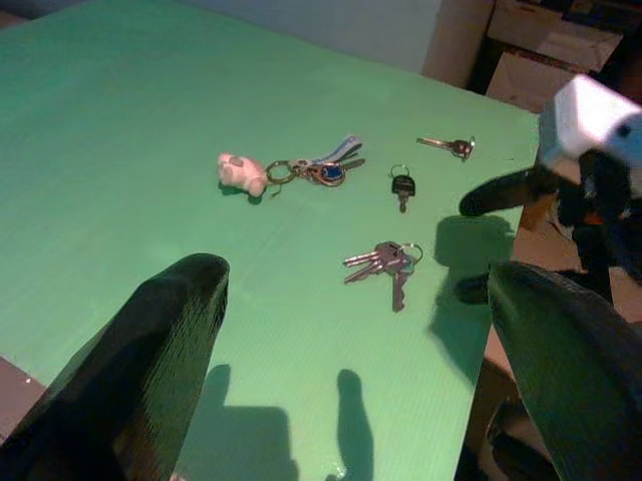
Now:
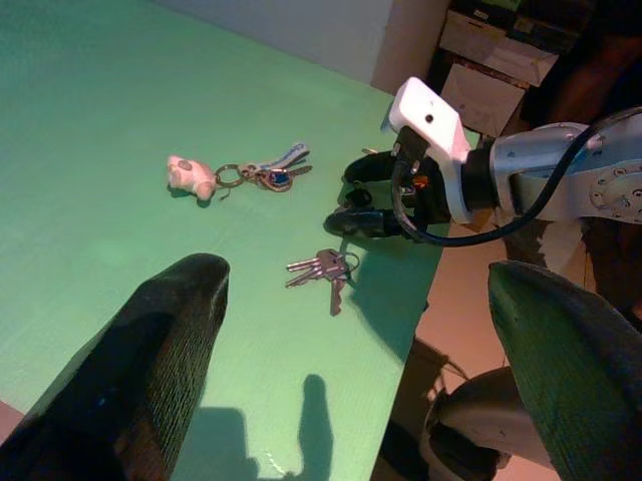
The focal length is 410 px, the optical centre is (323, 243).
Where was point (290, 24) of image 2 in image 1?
[335, 19]
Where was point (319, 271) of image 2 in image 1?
[379, 265]
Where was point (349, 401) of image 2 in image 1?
[419, 406]
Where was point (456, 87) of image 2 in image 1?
[507, 78]
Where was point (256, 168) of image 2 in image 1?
[307, 163]
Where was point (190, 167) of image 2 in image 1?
[241, 164]
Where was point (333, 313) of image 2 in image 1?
[396, 309]
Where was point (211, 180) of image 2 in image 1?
[262, 176]
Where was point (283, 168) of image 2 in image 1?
[335, 162]
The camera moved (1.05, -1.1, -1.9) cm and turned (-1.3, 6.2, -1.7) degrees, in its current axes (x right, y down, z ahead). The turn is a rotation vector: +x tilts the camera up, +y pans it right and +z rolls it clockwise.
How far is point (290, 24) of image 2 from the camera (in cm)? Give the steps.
Same point in image 1: (335, 19)
Lens distortion: small
Without the rotation = (335, 19) rotated by (1.3, -6.2, 1.7) degrees = (297, 6)
Shift in y = 6 - 24 = -18 px
Pixels from centre = 6 - 243 = -237 px
Depth = (focal length × move down - pixels from centre × move ahead) / shift = (410 × (-1.1) - (-237) × (-1.9)) / (-18) = (-451 - 450.3) / (-18) = -901.3 / (-18) = 50.1 cm
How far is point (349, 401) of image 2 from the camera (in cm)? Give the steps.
Same point in image 1: (419, 406)
Lens distortion: small
Without the rotation = (419, 406) rotated by (1.3, -6.2, 1.7) degrees = (368, 394)
Shift in x = 368 - 349 = 19 px
Pixels from centre = 368 - 323 = 45 px
Depth = (focal length × move right - pixels from centre × move ahead) / shift = (410 × 1.05 - 45 × (-1.9)) / 19 = (430.5 - (-85.5)) / 19 = 516 / 19 = 27.2 cm
